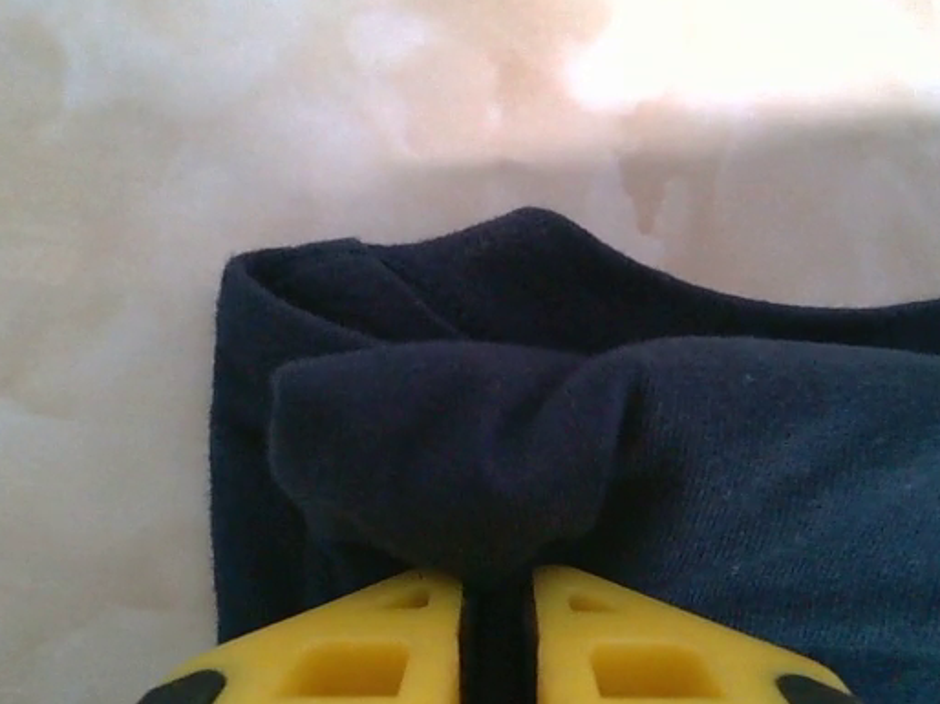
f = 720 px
In end-effector terms, how much left/right and up/down until the tool tip points at the navy cloth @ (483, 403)? Roughly is fine.
Answer:
Left 0 cm; up 3 cm.
Camera-to-navy cloth range? Roughly is fine.
Answer:
Approximately 9 cm.
